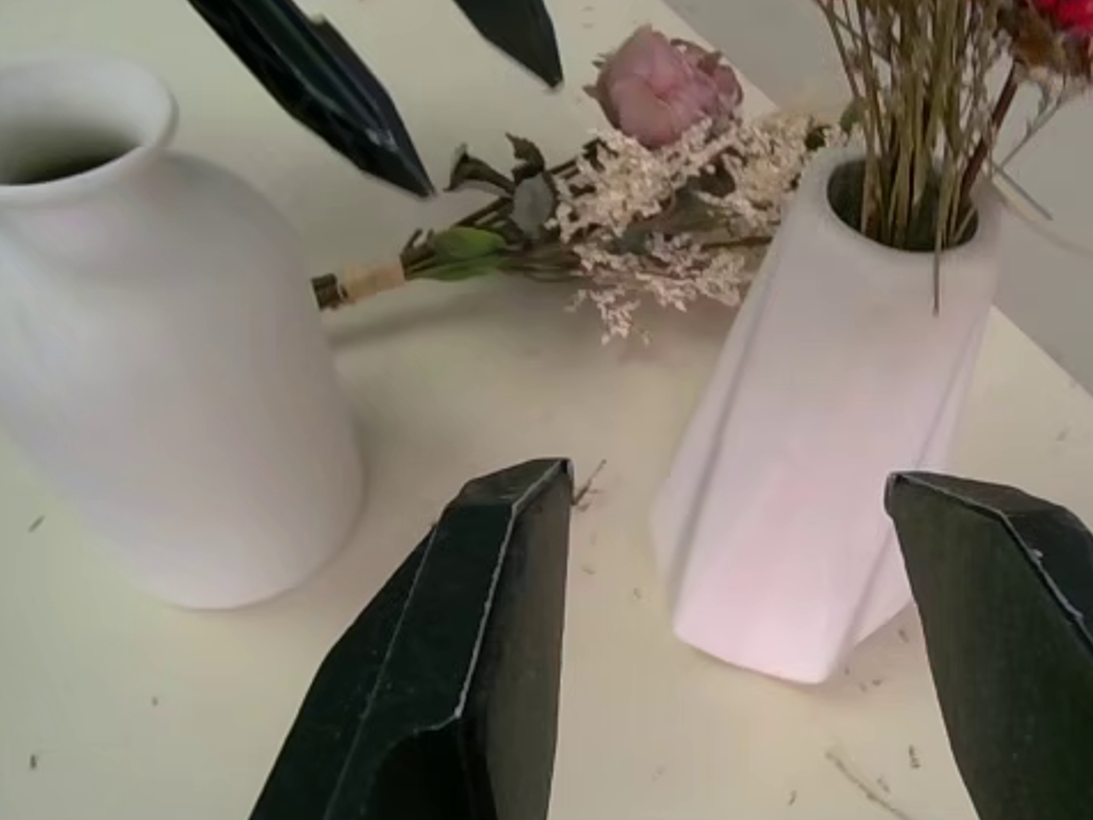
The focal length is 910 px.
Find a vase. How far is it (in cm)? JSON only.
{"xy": [127, 313], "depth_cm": 18.4}
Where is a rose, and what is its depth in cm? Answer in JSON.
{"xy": [657, 88], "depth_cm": 30.9}
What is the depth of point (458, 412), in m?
0.32
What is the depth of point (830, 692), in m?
0.27
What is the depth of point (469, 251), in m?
0.32
